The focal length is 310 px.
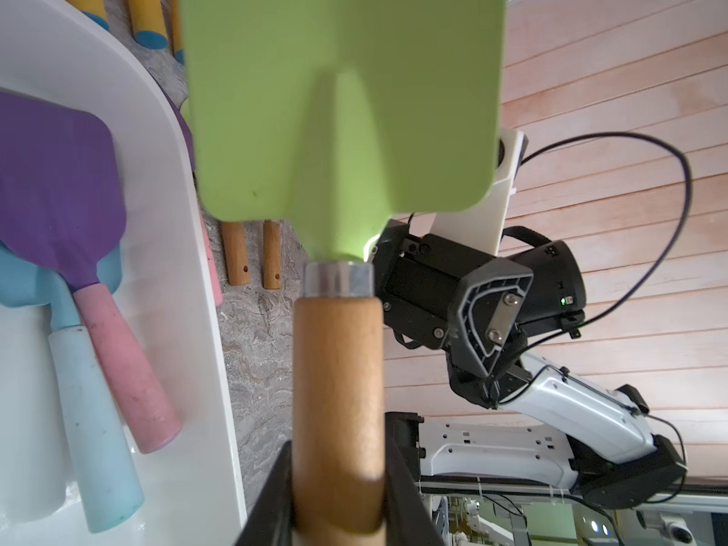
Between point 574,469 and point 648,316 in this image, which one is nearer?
point 574,469

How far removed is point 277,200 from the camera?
0.226 ft

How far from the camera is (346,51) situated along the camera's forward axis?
61mm

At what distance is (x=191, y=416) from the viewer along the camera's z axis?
0.189m

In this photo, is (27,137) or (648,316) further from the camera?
(648,316)

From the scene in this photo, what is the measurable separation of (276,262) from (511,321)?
0.911 feet

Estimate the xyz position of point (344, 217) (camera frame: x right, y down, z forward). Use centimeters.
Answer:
(-0.5, -1.1, 6.8)

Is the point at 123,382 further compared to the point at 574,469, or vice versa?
the point at 574,469

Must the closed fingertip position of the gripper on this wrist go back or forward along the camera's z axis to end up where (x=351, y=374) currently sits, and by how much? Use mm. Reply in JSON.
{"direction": "back", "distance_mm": 25}

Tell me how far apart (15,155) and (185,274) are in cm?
9.7

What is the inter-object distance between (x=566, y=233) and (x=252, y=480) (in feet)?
2.351

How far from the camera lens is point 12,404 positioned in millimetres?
139

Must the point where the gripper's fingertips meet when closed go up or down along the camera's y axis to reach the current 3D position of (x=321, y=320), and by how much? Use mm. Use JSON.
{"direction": "up", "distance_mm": 42}

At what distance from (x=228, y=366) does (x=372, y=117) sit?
297mm

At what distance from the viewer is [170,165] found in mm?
188

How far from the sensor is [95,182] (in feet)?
0.584

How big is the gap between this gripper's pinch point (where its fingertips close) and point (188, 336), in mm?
145

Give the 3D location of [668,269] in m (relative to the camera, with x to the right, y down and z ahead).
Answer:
(0.590, -0.007, 0.643)

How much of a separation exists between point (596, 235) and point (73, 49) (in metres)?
0.815

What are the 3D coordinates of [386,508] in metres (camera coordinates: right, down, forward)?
(0.005, 0.054, 0.074)

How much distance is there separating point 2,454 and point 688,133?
98.0cm

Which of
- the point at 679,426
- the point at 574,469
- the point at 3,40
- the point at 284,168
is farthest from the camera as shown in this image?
the point at 679,426

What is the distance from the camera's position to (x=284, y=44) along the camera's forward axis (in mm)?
59

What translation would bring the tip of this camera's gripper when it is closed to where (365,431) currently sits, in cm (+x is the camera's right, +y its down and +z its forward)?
(0.7, -1.9, -2.5)

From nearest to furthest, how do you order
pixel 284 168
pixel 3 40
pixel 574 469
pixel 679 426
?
pixel 284 168 < pixel 3 40 < pixel 574 469 < pixel 679 426

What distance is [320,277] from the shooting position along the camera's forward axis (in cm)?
7.1

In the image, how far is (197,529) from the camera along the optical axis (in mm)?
191
